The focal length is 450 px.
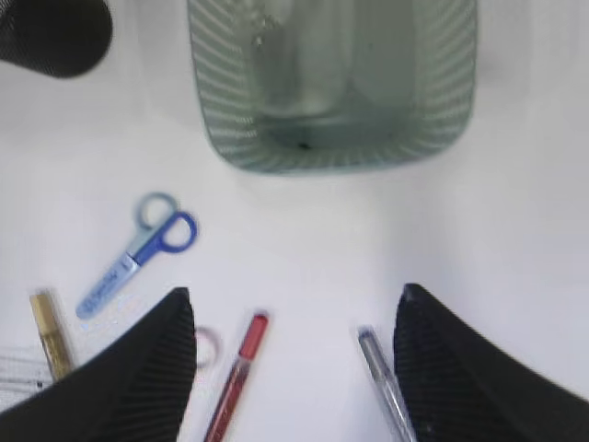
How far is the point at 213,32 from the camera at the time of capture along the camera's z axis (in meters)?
0.29

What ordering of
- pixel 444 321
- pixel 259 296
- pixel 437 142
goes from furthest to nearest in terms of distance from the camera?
pixel 259 296
pixel 437 142
pixel 444 321

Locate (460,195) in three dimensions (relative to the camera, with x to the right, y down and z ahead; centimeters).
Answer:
(11.7, -0.5, 32.4)

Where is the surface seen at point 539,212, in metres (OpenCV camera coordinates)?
(0.170, 0.006, 0.317)

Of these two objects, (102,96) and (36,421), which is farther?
(102,96)

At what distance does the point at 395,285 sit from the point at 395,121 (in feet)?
0.40

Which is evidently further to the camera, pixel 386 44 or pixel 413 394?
pixel 386 44

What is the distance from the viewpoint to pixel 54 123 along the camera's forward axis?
36.3 cm

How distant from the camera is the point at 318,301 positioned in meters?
0.34

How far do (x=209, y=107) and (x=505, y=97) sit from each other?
0.20m

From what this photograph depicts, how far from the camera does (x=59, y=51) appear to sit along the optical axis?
315 millimetres

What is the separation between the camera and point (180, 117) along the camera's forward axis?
0.35 m

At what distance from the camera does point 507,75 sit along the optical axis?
1.034 ft

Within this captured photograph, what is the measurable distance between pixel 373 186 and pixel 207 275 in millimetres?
145

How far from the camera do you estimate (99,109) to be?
357mm

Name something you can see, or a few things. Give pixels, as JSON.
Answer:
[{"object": "clear plastic sheet", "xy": [304, 83]}]

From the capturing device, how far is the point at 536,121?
0.31 m

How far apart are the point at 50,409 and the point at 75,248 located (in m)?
0.33
